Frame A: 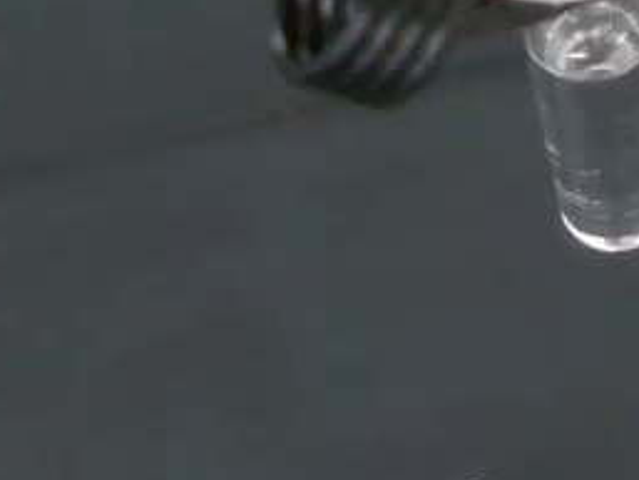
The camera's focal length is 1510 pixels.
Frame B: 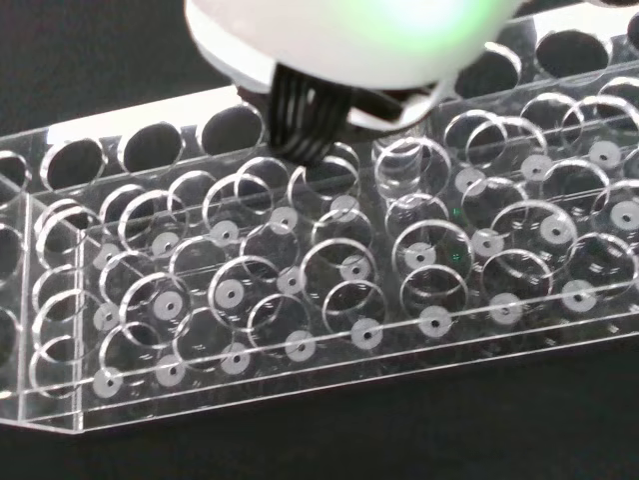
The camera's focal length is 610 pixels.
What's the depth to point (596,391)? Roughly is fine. Around 20 cm
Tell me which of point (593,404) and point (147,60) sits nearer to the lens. Point (593,404)
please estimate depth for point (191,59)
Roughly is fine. Around 28 cm
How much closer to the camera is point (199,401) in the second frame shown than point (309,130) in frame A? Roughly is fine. 30 cm
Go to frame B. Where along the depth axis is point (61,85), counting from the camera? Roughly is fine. Around 28 cm
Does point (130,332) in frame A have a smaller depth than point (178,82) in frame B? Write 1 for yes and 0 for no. 0
